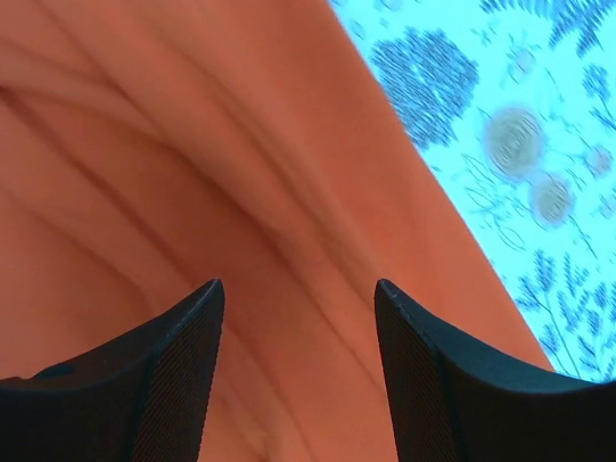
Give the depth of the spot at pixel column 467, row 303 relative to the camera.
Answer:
22.9 cm
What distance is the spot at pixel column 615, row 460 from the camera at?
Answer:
4.1 cm
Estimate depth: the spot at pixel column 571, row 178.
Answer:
24.8 cm
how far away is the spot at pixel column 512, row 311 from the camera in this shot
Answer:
23.8 cm
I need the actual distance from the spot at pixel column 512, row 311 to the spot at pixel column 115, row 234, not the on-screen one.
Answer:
20.1 cm
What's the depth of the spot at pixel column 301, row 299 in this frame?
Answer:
20.9 cm
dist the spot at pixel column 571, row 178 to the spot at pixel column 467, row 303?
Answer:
9.4 cm
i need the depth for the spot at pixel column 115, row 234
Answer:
18.2 cm
